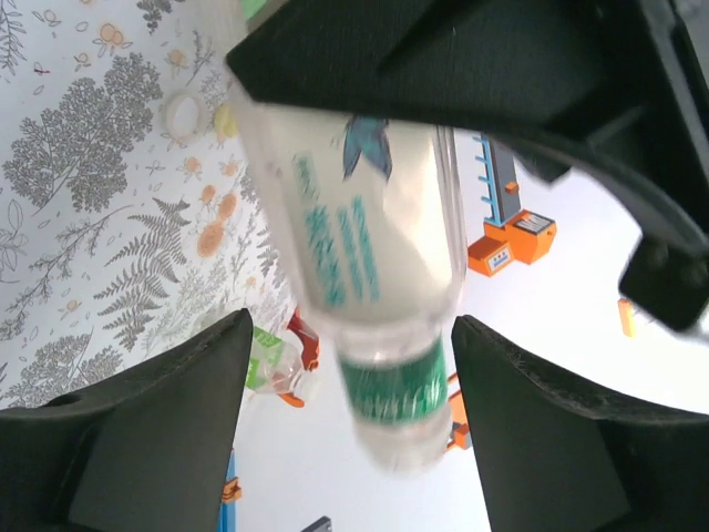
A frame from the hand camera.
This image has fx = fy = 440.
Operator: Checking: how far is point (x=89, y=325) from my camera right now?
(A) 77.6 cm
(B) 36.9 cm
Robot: B
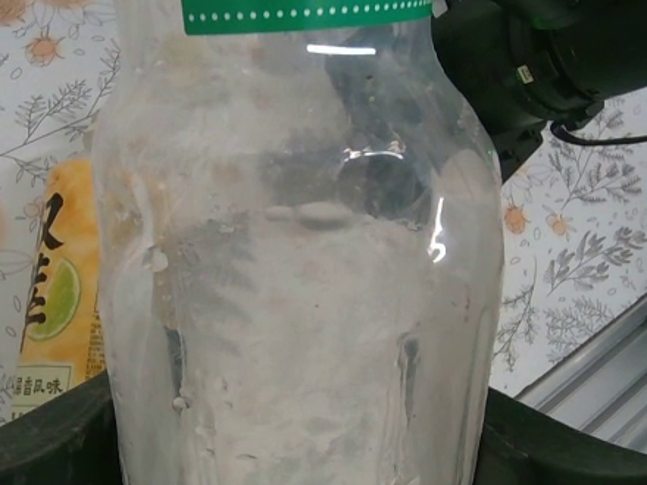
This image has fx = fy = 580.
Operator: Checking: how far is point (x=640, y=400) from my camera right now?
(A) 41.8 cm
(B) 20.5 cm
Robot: A
